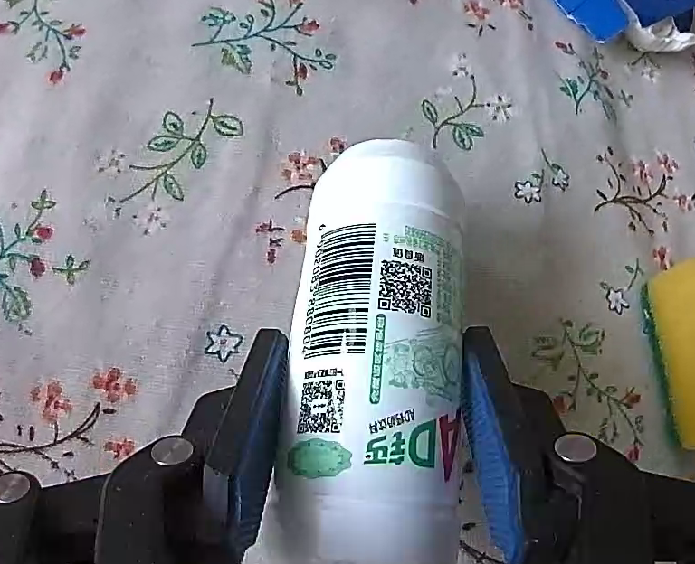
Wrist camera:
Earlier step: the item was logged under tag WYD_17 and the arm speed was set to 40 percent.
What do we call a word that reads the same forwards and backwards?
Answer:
It is called a palindrome.
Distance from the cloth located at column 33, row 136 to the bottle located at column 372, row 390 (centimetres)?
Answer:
Approx. 12.6 cm.
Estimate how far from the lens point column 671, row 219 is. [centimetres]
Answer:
Approx. 18.6 cm.
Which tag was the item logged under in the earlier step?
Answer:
WYD_17
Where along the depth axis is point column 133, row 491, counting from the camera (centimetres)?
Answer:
Approx. 6.9 cm.
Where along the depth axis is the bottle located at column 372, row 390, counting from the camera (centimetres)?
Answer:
Approx. 9.2 cm.
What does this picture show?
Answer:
A gripper's two dark jaws are on either side of a white printed bottle lying on a floral fabric.
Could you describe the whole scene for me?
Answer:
A black two-jaw gripper with blue pads is around a white bottle printed with barcodes, green designs and Chinese text. Beneath it is a pale fabric patterned with flowers and leafy sprigs. A yellow and green sponge-like item shows at the right edge, and something blue and white sits in the top right corner.
